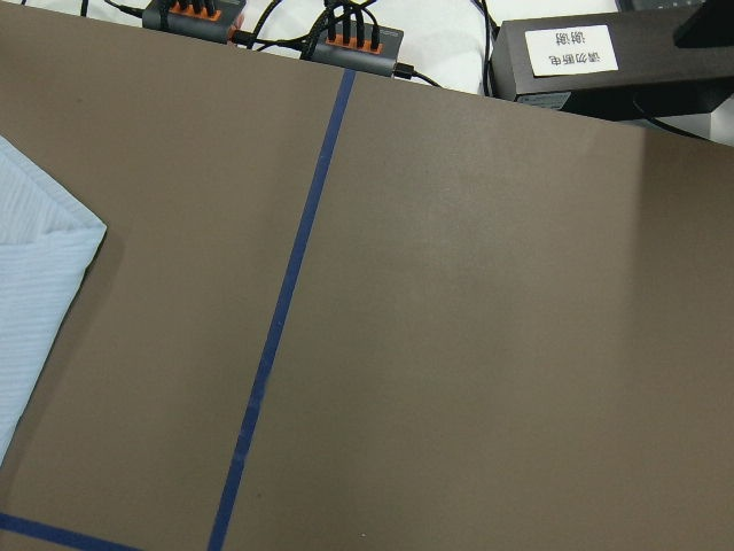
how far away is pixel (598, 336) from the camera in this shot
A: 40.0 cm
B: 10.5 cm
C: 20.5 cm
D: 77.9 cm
A
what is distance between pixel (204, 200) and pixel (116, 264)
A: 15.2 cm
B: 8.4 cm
B
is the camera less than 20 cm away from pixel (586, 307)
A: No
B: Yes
A
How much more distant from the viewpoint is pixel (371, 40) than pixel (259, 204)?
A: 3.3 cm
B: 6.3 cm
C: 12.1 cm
C
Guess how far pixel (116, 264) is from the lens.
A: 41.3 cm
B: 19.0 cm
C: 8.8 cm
A
